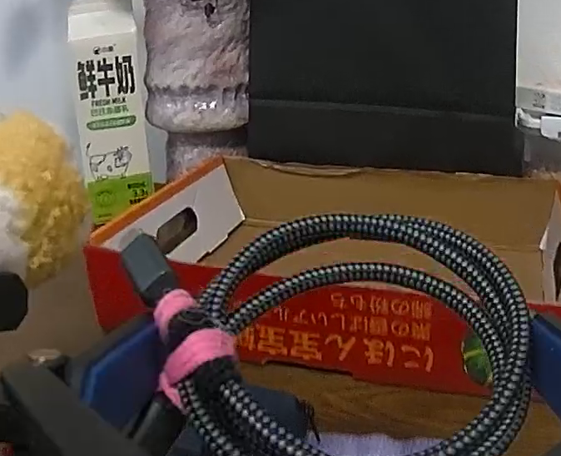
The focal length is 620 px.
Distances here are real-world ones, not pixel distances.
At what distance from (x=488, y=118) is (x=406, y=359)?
25.5 centimetres

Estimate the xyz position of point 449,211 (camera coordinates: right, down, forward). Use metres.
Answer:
(0.155, -0.014, 0.553)

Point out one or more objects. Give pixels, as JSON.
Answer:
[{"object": "coiled cable", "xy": [372, 325]}]

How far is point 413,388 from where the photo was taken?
0.372 m

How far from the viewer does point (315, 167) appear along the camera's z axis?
23.33 inches

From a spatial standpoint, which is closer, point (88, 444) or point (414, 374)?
point (88, 444)

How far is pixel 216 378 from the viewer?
0.415 ft

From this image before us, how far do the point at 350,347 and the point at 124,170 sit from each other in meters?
0.367

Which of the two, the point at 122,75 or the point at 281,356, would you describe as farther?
the point at 122,75

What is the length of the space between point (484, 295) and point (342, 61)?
0.441m

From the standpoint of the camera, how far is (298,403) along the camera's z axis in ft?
1.074

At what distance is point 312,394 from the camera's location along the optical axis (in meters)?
0.375

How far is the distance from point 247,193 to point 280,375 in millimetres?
264

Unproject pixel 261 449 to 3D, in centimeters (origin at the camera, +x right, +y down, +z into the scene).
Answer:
(-0.4, 4.5, 11.9)

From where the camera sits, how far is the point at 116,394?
0.113 meters

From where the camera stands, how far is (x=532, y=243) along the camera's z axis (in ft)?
1.758

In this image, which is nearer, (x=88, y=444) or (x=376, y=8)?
(x=88, y=444)

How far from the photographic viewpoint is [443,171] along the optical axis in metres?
0.549
